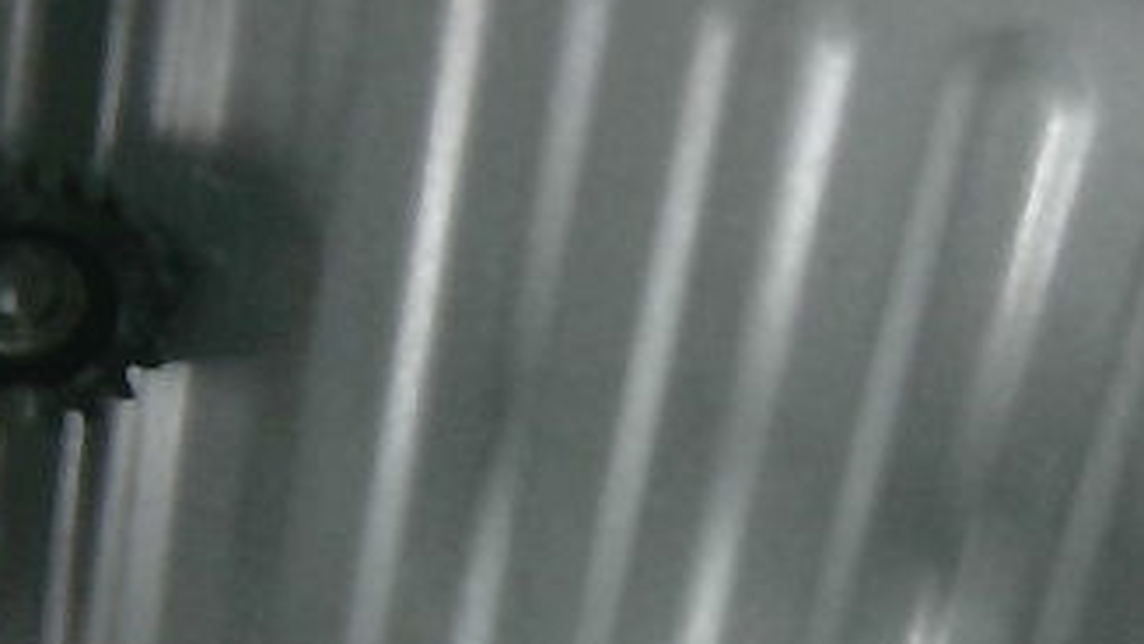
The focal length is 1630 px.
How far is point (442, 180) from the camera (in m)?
0.138
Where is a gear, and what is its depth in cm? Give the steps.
Position in the image: (19, 292)
Opposite edges: (24, 166), (24, 414)
Size in pixels = 414 - 166 = 248 px
Actual size ≈ 1.9 cm
Distance from the camera = focal length * actual size / size in pixels = 1630 * 1.9 / 248 = 12.5 cm
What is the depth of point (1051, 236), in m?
0.138
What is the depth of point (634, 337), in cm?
14.2
